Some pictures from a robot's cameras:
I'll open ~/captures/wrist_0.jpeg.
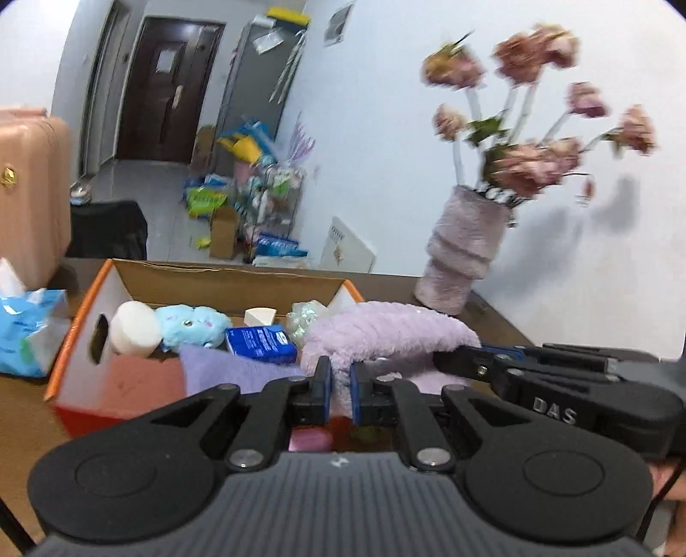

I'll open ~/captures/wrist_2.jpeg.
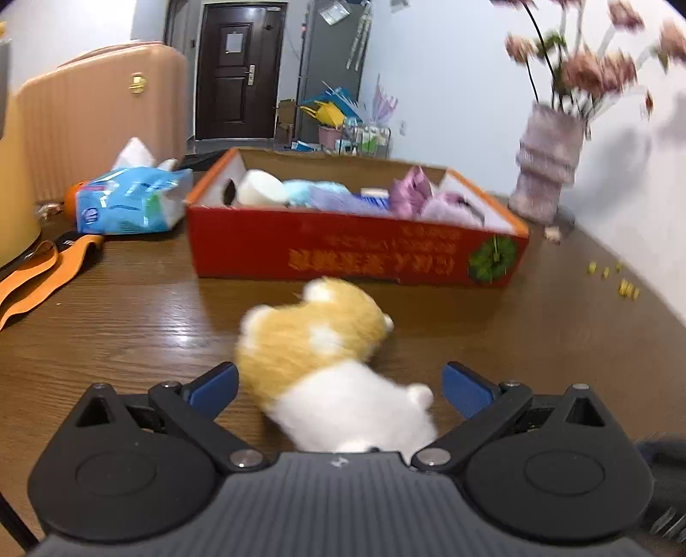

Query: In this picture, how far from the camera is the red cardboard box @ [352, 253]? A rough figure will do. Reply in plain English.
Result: Approximately 0.27 m.
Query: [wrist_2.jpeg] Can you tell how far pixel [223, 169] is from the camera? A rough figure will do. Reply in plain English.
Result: Approximately 0.33 m.
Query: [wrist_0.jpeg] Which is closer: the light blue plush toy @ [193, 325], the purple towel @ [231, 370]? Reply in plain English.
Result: the purple towel
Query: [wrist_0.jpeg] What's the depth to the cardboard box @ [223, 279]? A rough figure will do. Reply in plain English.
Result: Looks like 0.39 m.
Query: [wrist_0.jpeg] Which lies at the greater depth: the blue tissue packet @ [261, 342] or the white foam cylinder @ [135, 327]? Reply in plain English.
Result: Farther: the blue tissue packet
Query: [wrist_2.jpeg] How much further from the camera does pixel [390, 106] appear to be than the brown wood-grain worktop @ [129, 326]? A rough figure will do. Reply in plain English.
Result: The gap is 1.66 m.
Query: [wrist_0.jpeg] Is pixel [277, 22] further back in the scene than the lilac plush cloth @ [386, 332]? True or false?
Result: True.
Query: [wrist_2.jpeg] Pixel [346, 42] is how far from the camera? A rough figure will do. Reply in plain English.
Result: It's roughly 2.25 m from the lens.
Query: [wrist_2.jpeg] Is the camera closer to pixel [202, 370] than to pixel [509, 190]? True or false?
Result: True.
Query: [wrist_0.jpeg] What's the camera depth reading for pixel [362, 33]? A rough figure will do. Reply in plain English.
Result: I'd estimate 1.36 m.
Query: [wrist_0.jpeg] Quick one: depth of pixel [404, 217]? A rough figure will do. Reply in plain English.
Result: Around 1.09 m.
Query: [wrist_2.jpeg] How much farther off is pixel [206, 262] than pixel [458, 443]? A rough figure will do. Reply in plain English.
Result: Depth difference is 0.20 m.
